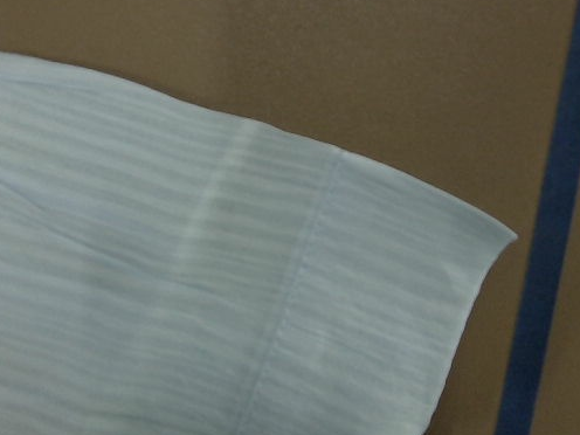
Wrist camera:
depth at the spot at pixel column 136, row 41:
0.15 m.
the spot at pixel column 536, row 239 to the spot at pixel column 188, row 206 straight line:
0.10 m.
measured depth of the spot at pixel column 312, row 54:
0.15 m.
